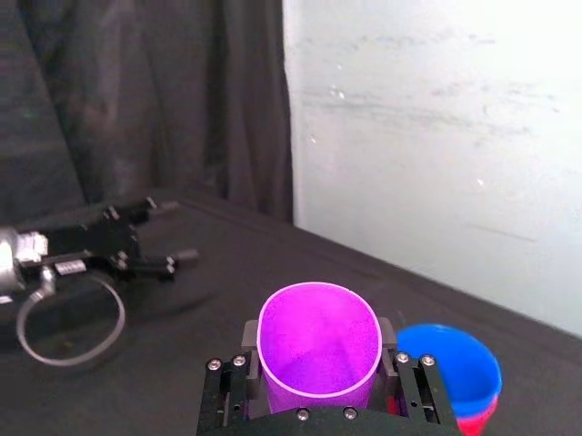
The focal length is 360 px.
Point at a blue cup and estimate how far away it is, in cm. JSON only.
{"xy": [450, 363], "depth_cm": 25.2}
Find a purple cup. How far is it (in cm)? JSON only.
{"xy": [318, 350], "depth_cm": 19.3}
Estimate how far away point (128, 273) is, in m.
0.33
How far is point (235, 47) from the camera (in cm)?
79.5
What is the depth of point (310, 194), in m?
0.95
